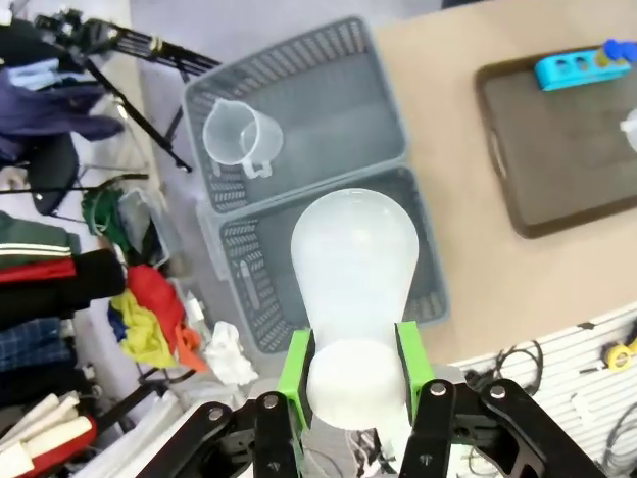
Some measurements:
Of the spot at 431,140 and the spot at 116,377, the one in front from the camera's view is the spot at 431,140.
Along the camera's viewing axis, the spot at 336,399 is 12.1 cm out.
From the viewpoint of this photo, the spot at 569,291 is 53.8 cm away.
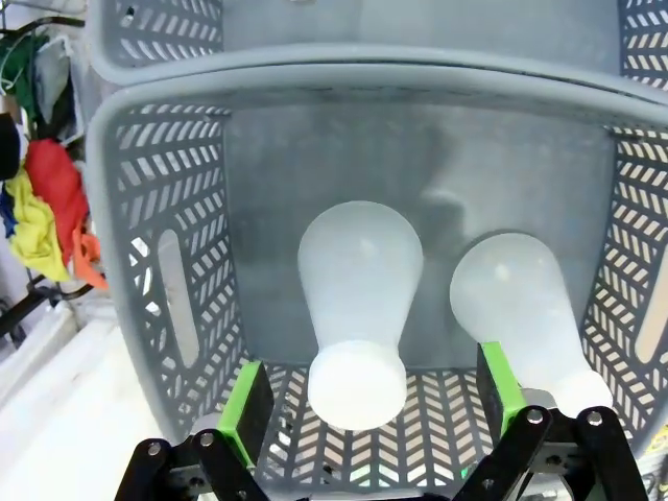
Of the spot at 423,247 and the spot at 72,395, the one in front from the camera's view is the spot at 423,247.
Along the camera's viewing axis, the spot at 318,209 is 25.3 cm out.
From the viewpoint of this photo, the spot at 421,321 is 27.9 cm away.
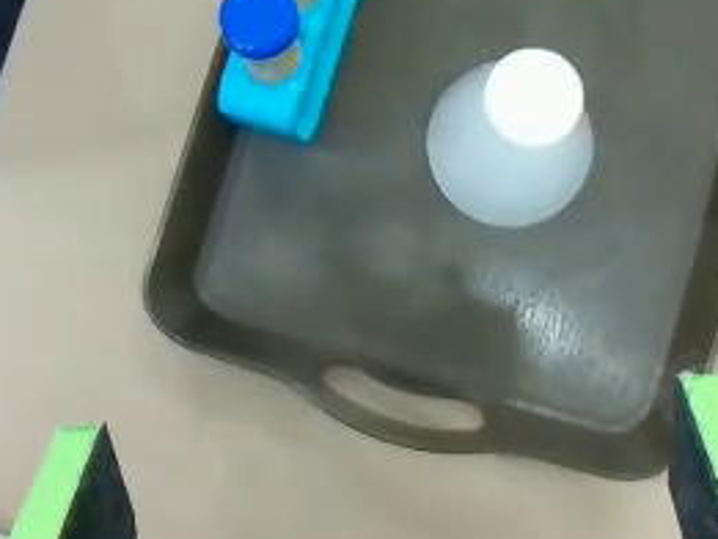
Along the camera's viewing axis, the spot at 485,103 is 38.1 cm out.
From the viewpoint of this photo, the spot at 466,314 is 51.3 cm away.
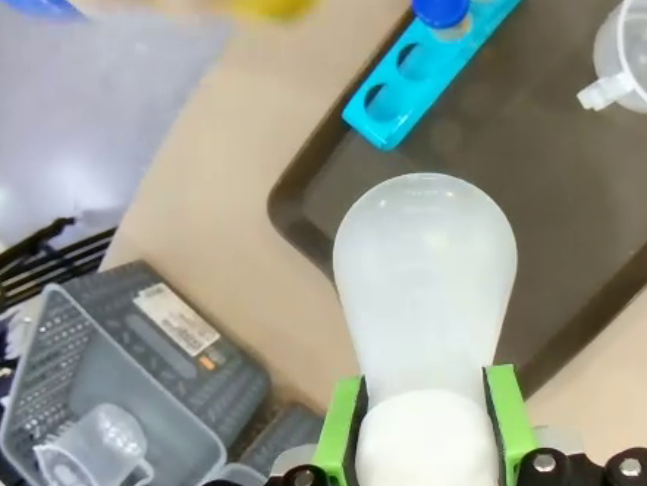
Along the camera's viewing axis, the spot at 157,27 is 148.3 cm out.
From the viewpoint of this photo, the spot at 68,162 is 171.6 cm away.
